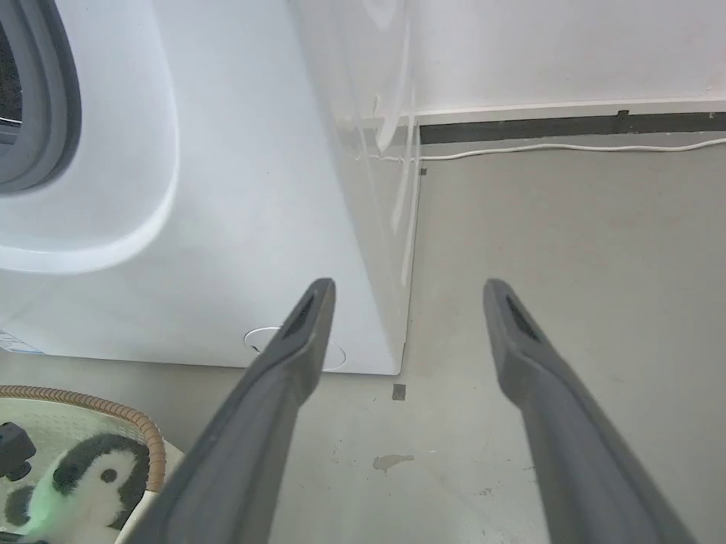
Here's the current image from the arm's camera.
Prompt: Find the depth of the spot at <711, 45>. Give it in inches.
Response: 20.6

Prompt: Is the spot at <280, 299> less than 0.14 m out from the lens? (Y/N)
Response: N

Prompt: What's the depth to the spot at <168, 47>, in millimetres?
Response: 176

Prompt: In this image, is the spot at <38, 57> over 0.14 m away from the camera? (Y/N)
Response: Y

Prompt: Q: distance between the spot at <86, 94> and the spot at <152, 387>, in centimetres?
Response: 42.6

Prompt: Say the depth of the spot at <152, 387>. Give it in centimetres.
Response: 53.6

